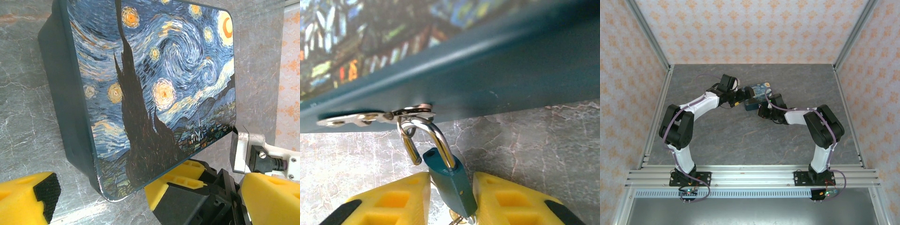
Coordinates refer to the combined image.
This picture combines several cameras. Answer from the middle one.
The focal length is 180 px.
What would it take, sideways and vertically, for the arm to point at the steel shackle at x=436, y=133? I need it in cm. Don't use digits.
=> left one centimetre, then up four centimetres
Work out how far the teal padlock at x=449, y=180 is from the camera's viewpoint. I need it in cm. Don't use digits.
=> seven centimetres
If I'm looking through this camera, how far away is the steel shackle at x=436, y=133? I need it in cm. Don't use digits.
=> seven centimetres
